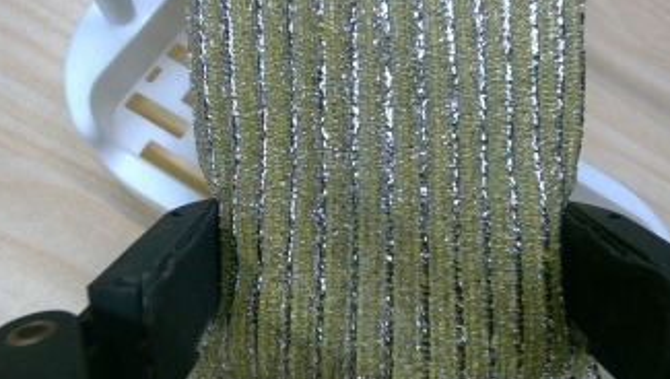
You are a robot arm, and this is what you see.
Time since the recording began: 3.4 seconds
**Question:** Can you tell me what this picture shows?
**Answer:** A close-up of a yellow-green sponge with silver stripes between two black gripper fingers, with a white slotted dish behind it on a light wooden surface.

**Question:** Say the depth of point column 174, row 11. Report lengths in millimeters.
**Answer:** Around 121 millimeters

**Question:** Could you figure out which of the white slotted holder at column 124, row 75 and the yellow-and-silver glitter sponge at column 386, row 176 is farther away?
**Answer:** The white slotted holder

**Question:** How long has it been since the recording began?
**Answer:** It has been 3.4 seconds since the recording began.

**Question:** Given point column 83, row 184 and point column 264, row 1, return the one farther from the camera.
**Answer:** Point column 83, row 184

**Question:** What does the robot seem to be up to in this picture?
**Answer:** It seems to be holding a sponge above or near a white slotted dish.

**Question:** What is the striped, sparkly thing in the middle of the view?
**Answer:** A glittery scrubbing sponge

